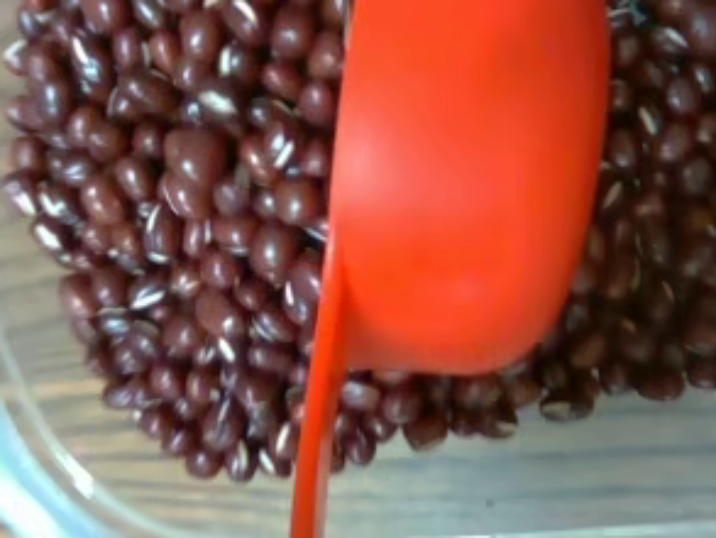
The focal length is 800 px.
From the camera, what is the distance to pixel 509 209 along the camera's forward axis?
0.304ft

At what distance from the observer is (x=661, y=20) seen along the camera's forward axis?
0.370ft

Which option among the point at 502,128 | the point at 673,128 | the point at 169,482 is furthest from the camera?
the point at 169,482

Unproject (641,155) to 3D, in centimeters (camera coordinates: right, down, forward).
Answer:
(4.1, -1.6, 11.9)

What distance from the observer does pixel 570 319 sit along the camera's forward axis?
12.5cm

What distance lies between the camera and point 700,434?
16.0cm

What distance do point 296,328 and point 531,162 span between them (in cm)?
4.8

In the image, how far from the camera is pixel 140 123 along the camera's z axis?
0.414 ft

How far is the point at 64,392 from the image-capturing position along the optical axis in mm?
207

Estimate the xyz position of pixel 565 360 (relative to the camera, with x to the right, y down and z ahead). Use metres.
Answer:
(0.032, 0.014, 0.125)

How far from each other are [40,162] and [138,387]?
4.1cm

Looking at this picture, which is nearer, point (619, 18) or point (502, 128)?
point (502, 128)

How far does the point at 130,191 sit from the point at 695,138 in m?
0.085

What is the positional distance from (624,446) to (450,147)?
0.099m

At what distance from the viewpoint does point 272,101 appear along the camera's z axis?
0.395ft

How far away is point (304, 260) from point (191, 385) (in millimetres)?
30

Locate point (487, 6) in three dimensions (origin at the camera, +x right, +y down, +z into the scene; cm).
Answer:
(1.5, -3.0, 9.4)

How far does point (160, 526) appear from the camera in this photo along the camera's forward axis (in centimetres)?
21.0

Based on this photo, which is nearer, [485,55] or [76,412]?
[485,55]

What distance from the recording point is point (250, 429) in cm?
12.9

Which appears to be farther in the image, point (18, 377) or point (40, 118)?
point (18, 377)

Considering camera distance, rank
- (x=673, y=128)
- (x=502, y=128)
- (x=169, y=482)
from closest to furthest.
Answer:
(x=502, y=128) < (x=673, y=128) < (x=169, y=482)

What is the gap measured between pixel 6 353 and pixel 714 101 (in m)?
0.179
